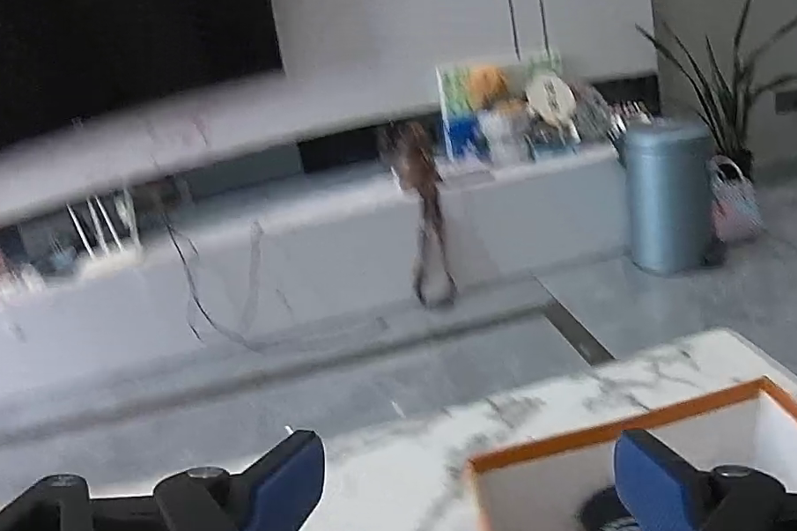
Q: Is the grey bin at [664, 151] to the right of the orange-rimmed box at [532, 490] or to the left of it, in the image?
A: right
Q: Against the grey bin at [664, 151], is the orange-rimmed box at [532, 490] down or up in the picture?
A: down
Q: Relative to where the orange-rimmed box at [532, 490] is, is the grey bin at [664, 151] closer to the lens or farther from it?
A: farther
